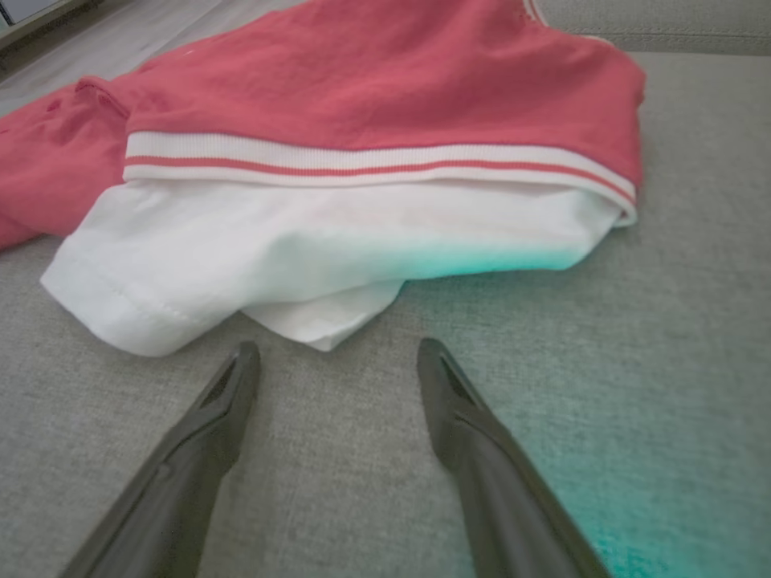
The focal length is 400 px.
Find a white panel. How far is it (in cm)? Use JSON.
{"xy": [300, 257], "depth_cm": 10.0}
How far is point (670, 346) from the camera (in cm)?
9.1
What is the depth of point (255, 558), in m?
0.079
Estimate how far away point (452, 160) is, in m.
0.124
